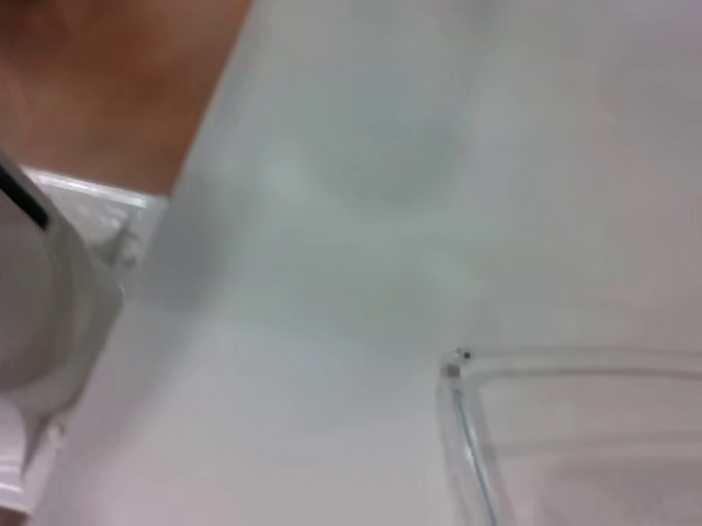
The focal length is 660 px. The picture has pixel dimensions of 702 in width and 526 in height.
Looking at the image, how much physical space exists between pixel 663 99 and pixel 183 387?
25.9 cm

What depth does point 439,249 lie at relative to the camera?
29.2 centimetres

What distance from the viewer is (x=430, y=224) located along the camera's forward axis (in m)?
0.30

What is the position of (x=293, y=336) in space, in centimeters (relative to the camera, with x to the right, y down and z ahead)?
(-2.7, 3.0, 27.6)

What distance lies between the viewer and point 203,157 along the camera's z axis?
0.979ft

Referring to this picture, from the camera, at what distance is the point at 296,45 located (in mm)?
321

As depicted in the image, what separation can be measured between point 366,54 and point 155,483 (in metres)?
0.21

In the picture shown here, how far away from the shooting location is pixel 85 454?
0.26m

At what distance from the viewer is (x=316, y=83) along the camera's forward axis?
0.32 metres

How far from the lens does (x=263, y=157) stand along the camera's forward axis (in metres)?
0.30

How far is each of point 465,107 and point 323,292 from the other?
0.372 feet

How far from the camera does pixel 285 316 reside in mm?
278

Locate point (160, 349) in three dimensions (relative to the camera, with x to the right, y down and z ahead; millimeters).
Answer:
(-80, 34, 270)

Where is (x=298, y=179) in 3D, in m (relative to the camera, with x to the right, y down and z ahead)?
(-0.027, -0.039, 0.298)

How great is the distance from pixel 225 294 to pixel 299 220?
0.05 m

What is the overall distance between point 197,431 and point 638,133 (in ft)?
0.79

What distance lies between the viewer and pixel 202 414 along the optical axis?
263 mm

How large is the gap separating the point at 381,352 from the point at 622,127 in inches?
6.28
